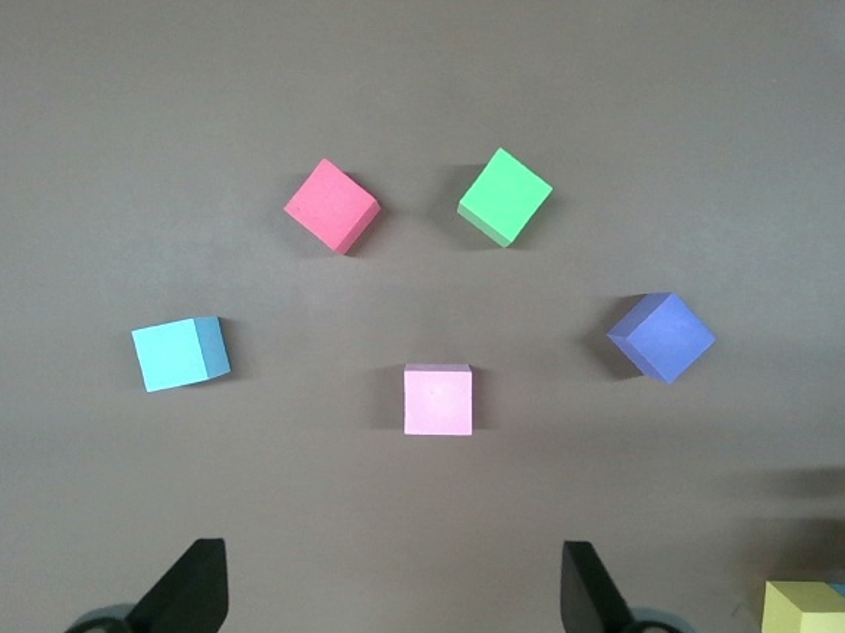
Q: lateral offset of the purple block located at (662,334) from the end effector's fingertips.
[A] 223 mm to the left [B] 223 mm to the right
B

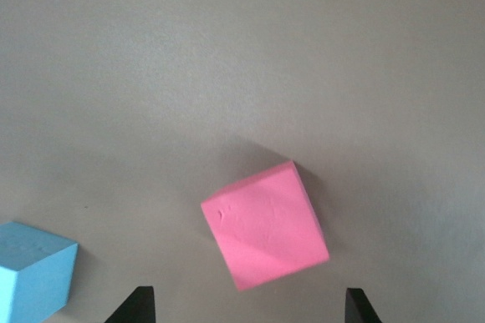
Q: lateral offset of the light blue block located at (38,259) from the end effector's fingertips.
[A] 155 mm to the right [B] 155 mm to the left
B

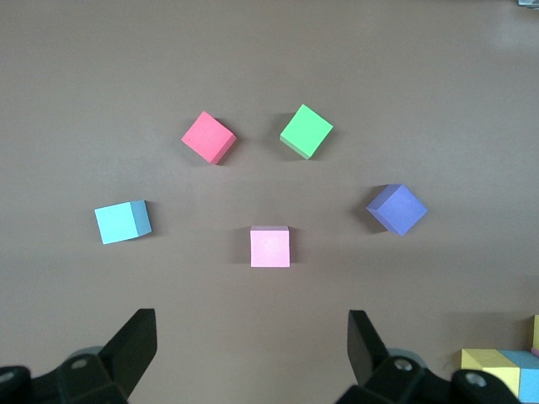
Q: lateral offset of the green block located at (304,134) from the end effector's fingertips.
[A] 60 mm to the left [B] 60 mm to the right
B

